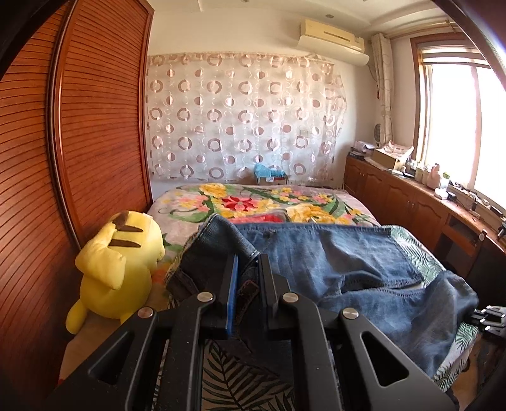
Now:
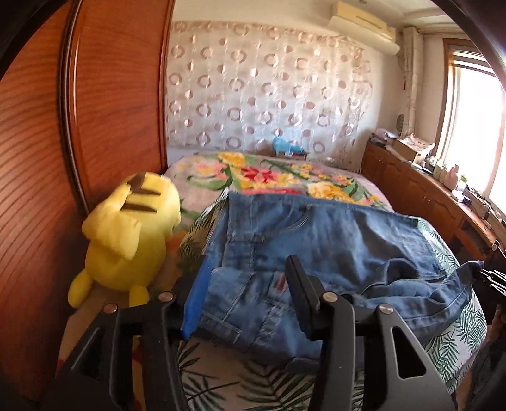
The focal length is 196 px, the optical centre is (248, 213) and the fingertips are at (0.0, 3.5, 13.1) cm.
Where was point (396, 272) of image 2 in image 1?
[357, 285]
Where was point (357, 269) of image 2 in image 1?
[315, 285]
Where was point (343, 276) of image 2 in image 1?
[300, 291]
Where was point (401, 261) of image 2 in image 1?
[360, 274]
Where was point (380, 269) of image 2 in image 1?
[335, 284]
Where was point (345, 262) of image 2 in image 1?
[303, 280]
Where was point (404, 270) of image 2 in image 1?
[365, 281]
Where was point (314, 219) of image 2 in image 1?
[276, 243]
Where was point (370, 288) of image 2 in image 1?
[322, 302]
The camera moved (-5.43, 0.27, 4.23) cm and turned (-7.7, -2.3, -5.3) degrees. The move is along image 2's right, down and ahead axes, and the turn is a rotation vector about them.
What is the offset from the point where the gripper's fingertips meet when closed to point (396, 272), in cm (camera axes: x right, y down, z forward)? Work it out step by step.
Match in image 1: (357, 285)
Lens distortion: too large to triangulate
Depth by eye: about 22.4 cm
Right of the camera: about 22.5 cm
Down from the camera: about 9.1 cm
From the fingertips = (right, down, depth) - fingertips = (22.5, 9.1, 22.4) - (0.0, 3.5, 13.1) = (22.5, 5.6, 9.3) cm
Would closing now pinch that exact spot? no
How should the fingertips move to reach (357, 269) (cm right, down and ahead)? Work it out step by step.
Match in image 1: (315, 285)
Lens distortion: too large to triangulate
Depth by eye: about 25.6 cm
Right of the camera: about 16.6 cm
Down from the camera: about 8.6 cm
From the fingertips = (right, down, depth) - fingertips = (16.6, 8.6, 25.6) - (0.0, 3.5, 13.1) = (16.6, 5.1, 12.5) cm
Would closing now pinch that exact spot? no
